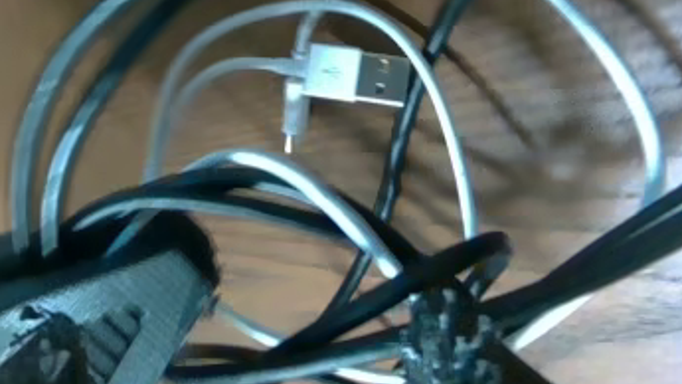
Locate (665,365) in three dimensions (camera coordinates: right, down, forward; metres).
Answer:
(0.073, 0.039, 0.166)

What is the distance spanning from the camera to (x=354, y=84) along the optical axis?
16.8cm

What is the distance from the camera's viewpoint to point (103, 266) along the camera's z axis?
0.390ft

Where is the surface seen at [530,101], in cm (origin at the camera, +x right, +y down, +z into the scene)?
(4.1, -2.0, 15.0)

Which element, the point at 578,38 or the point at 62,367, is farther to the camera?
the point at 578,38

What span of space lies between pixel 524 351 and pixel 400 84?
0.270 feet

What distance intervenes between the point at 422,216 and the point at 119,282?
0.314 feet

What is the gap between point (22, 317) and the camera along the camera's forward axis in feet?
0.37

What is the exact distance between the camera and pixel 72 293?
11.5 cm

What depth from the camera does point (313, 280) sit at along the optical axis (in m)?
0.24

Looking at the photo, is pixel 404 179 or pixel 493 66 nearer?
pixel 493 66

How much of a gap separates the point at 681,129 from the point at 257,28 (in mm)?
111

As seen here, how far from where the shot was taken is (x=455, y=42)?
0.502 feet

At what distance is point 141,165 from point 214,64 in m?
0.09

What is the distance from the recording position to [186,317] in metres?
0.13

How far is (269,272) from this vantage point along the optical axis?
25.5cm

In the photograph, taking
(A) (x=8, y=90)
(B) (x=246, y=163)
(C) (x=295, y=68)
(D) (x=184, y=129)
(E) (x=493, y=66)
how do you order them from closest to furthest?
(B) (x=246, y=163), (E) (x=493, y=66), (C) (x=295, y=68), (D) (x=184, y=129), (A) (x=8, y=90)

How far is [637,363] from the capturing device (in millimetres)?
171

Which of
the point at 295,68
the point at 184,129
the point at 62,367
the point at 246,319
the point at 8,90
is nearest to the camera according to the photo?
the point at 62,367

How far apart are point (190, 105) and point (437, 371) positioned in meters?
0.17

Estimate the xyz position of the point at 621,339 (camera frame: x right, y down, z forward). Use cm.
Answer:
(6.5, 3.4, 16.9)

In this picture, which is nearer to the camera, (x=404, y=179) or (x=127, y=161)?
(x=404, y=179)

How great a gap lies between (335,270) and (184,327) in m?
0.10
